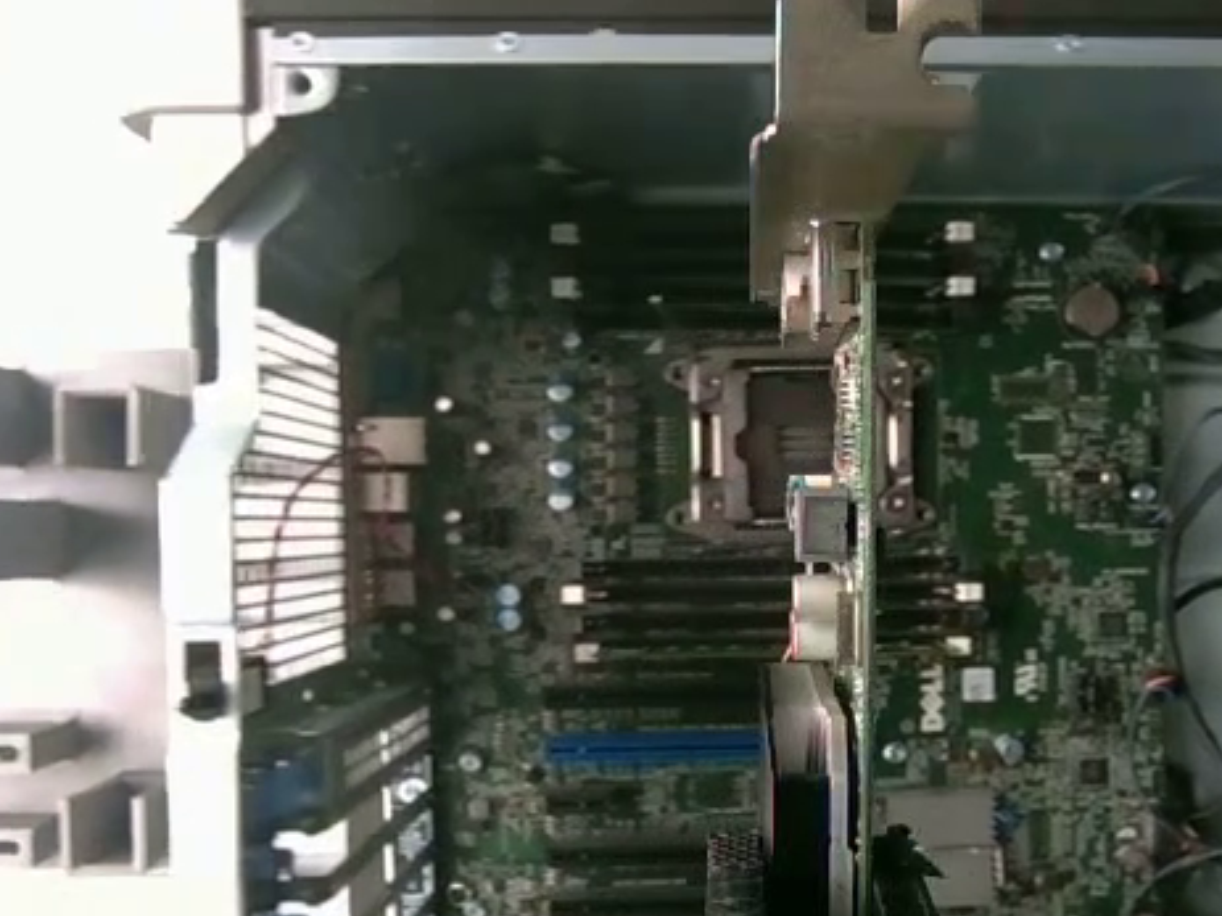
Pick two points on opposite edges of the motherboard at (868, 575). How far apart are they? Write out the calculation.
True size ≈ 28.4 cm
Opposite edges: (418, 575), (1152, 575)
Size in the image = 1152 - 418 = 734 px
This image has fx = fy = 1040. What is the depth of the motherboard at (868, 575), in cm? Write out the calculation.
Distance = focal length * true size / size in the image = 1040 * 28.4 / 734 = 40.2 cm
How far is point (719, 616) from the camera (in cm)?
40.0
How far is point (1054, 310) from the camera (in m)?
0.41
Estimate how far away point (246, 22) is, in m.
0.25
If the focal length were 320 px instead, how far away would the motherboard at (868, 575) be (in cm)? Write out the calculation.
Distance = focal length * true size / size in the image = 320 * 28.4 / 734 = 12.4 cm
